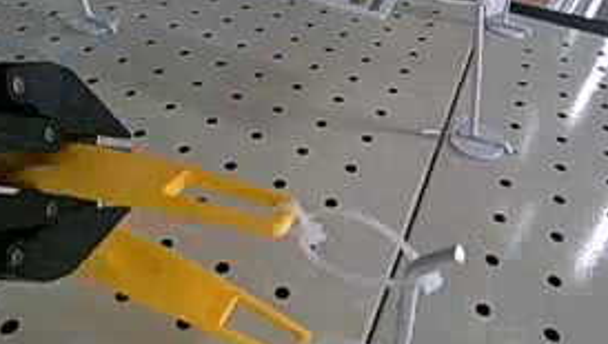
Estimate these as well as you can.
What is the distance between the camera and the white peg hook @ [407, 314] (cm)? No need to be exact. 12
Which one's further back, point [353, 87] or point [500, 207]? point [353, 87]
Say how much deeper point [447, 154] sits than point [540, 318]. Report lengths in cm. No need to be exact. 8
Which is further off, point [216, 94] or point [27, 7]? point [27, 7]
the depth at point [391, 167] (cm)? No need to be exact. 27
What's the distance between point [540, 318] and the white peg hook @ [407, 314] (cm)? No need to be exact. 11
